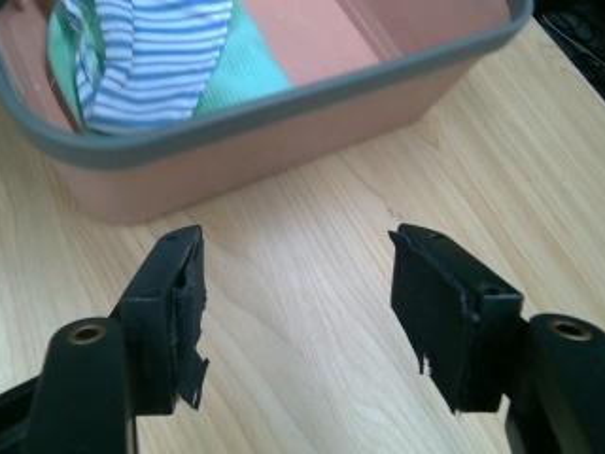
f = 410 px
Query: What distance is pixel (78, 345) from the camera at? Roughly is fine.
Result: Approximately 6cm
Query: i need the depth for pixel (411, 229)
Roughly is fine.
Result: Approximately 10cm
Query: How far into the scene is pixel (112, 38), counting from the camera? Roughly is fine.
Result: Approximately 21cm
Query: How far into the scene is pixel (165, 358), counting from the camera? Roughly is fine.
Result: Approximately 7cm
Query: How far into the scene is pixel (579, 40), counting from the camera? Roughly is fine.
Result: Approximately 165cm
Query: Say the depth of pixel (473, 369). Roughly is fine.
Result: Approximately 7cm
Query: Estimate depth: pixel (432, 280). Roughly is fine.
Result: Approximately 8cm
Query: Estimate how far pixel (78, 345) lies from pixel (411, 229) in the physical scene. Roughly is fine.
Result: Approximately 7cm
